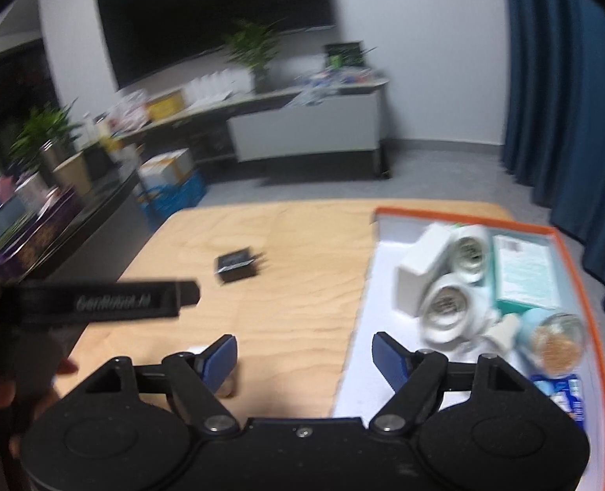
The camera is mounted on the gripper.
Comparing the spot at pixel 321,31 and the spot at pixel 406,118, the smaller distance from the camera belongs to the spot at pixel 321,31.
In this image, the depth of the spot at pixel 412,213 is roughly 309 millimetres.
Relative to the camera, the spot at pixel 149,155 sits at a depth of 1384 millimetres.
